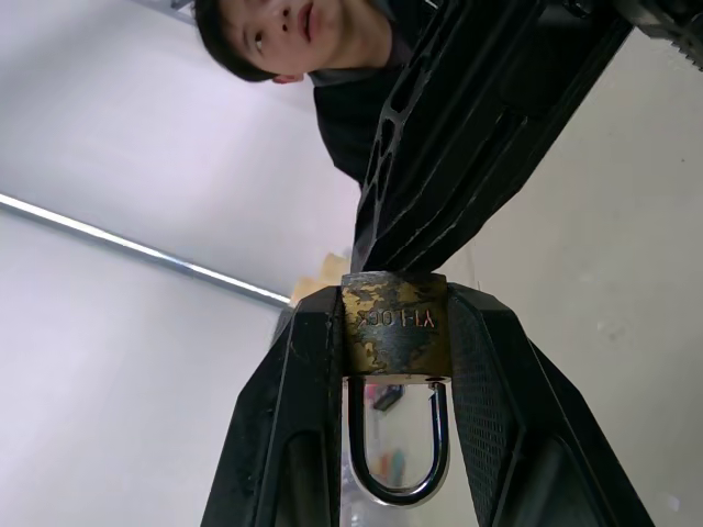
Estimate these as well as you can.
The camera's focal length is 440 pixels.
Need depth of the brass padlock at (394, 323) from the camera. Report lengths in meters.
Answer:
The depth is 0.092 m.
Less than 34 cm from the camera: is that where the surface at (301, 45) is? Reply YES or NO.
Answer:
NO
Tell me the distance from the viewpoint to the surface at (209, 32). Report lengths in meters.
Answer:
It's about 0.647 m away.
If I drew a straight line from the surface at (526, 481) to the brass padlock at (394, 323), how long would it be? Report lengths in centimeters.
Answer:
I get 3.9 cm.
